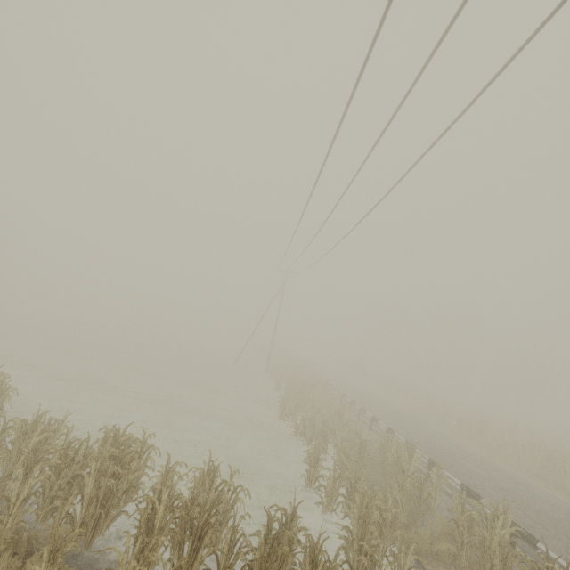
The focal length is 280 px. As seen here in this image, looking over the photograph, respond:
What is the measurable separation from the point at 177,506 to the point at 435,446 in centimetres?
1710

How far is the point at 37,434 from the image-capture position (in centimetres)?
709

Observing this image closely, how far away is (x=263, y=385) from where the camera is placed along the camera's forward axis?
92.9ft

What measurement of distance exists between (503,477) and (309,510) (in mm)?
11701

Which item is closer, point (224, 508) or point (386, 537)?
point (224, 508)

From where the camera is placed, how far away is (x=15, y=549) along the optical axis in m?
5.37

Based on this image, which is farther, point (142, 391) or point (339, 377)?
point (339, 377)

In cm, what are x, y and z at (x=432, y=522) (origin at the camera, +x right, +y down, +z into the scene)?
(450, 725, 870)

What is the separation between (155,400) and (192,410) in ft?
7.64

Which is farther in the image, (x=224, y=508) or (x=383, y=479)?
(x=383, y=479)

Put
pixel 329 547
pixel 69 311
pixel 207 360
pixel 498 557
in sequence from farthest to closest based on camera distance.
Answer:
pixel 69 311 → pixel 207 360 → pixel 329 547 → pixel 498 557

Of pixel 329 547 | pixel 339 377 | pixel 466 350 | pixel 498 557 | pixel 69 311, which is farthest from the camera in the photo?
pixel 466 350

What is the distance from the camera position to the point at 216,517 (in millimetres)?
6359

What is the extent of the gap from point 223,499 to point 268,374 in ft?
88.1

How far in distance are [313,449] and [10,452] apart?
31.9 feet

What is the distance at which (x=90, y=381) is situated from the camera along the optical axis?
17.4 m

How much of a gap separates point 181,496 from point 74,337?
94.9 feet

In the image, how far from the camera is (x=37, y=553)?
204 inches
